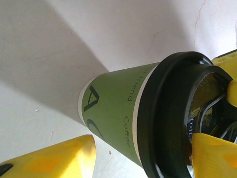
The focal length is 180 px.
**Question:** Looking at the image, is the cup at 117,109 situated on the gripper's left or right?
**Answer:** The cup at 117,109? left.

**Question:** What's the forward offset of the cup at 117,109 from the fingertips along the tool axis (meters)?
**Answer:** Around 0.023 meters forward.

